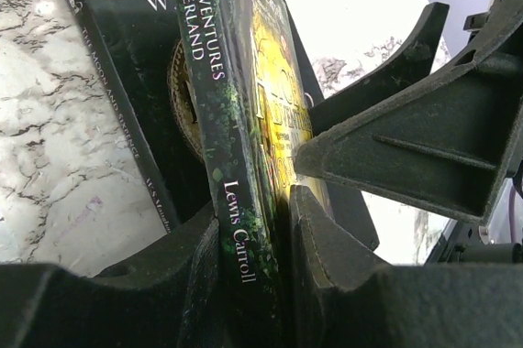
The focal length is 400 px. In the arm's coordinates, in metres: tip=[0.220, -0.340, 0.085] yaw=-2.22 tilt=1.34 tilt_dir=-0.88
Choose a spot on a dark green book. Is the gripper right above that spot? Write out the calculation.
Dark green book: pixel (247, 94)
Spot straight below the gripper: (160, 221)
Gap right in the image: about -0.030 m, ignoring height (the point only appears right of the landing spot because of the viewpoint)
Gap up in the image: about 0.021 m
Image right, in the arm's axes = (cos(yaw), sin(yaw)) = (cos(-2.22), sin(-2.22)) = (-0.605, -0.797)
Image up, in the arm's axes = (-sin(yaw), cos(yaw)) = (0.797, -0.605)
Move = gap right * image right + gap up * image up = -0.030 * (-0.605, -0.797) + 0.021 * (0.797, -0.605) = (0.035, 0.011) m
Target = tip + move = (0.220, -0.340) + (0.035, 0.011) = (0.255, -0.329) m
Length of the move = sqrt(0.035^2 + 0.011^2) = 0.037 m
Lined up (within 0.02 m)? 0.037 >= 0.02, so no
